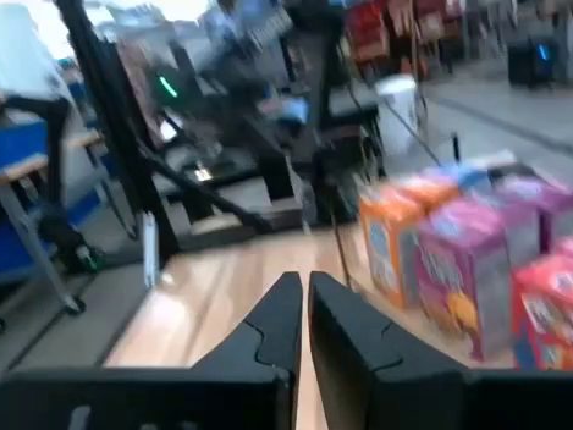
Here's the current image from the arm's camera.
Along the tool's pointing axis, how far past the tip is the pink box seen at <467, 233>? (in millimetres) 210
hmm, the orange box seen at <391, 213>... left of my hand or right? right
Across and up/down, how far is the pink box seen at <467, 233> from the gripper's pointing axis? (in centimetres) right by 15.9, down by 7.0
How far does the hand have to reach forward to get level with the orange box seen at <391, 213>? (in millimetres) 291
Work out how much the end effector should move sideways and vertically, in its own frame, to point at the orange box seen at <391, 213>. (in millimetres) right by 121, down by 80
